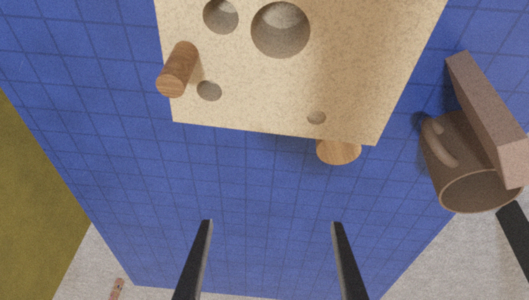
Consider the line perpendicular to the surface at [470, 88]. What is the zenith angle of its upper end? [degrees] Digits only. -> 90
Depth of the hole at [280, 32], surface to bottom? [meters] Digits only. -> 0.05
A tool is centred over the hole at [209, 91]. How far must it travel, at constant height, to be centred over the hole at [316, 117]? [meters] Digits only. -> 0.09
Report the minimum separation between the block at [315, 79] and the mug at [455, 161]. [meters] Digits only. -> 0.05
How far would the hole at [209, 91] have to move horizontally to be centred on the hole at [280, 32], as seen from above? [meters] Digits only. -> 0.07
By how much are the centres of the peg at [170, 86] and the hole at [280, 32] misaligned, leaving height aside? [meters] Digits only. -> 0.07
